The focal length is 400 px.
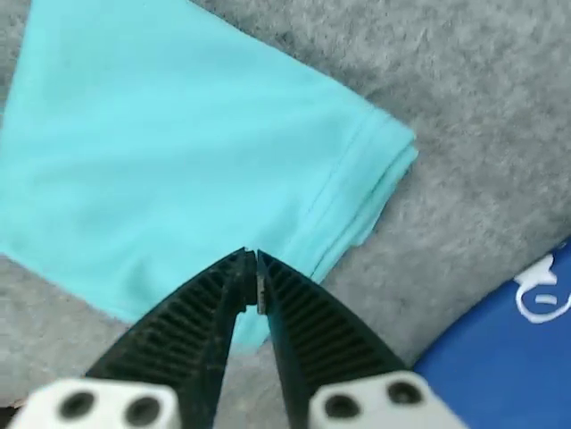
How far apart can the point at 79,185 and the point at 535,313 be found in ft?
0.829

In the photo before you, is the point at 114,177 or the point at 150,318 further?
the point at 114,177

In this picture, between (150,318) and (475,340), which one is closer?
(150,318)

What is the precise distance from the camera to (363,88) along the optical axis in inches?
7.45

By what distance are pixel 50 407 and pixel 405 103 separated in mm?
178

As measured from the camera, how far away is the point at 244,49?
6.94 inches

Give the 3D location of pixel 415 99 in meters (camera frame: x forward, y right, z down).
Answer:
(0.191, 0.063, -0.052)

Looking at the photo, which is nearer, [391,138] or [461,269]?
[391,138]

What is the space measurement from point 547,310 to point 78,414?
0.237 meters

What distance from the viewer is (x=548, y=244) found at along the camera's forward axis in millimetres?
222

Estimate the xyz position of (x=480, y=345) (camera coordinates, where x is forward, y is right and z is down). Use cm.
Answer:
(23.4, 11.4, 7.8)

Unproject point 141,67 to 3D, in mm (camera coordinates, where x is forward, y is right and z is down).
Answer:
(182, -62, -63)

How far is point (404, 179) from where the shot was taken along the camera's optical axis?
20.6 centimetres

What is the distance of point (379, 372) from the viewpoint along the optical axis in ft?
0.275

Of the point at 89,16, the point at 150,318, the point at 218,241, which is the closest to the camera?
the point at 150,318

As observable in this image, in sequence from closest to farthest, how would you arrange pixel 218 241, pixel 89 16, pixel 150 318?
pixel 150 318, pixel 89 16, pixel 218 241

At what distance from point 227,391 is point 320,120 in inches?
7.47

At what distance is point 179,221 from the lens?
0.701 feet

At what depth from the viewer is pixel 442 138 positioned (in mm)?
199

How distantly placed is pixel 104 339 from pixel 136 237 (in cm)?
8.0

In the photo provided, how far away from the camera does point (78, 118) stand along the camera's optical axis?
194 mm

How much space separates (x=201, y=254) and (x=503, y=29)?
0.180 metres

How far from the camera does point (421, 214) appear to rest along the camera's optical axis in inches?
8.45
